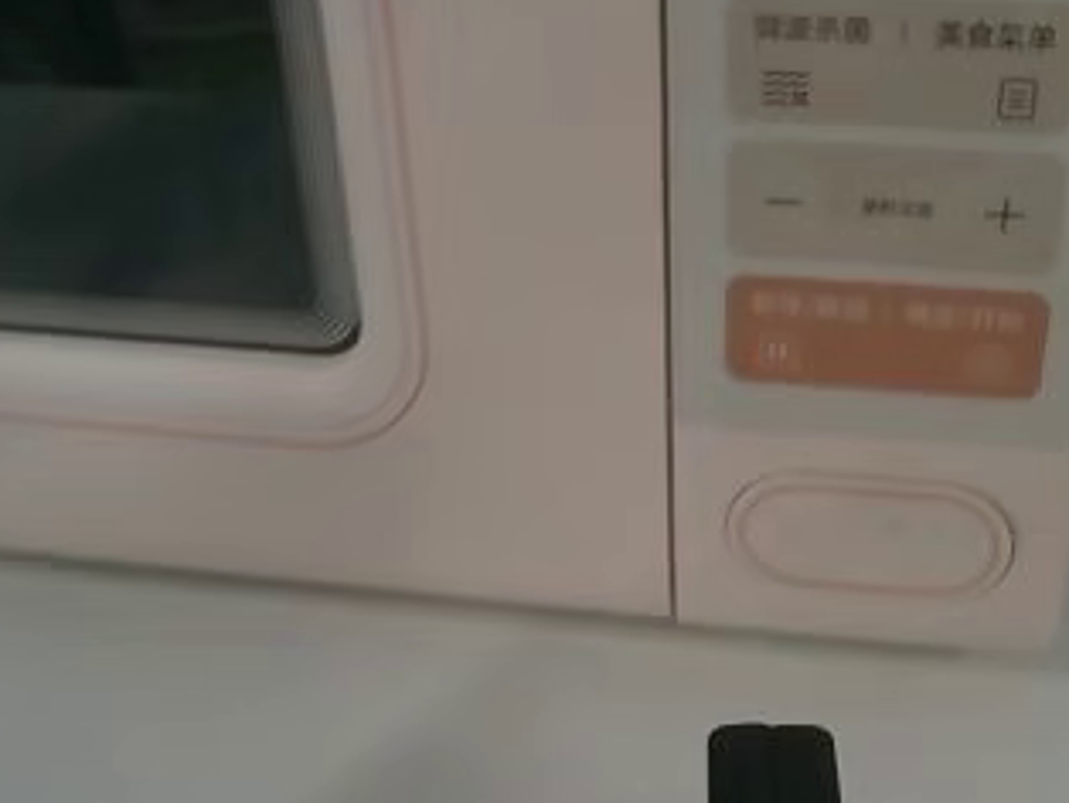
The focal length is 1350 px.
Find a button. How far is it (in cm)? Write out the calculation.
Location: (815, 529)
Edge pixels: (729, 524), (1011, 545)
Size in pixels = sqrt((1011 - 729)^2 + (545 - 524)^2) = 283 px
True size ≈ 5.6 cm
Distance from the camera = focal length * true size / size in pixels = 1350 * 5.6 / 283 = 26.7 cm
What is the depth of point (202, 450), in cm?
28.4
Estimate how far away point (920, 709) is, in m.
0.284
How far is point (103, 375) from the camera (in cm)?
28.0
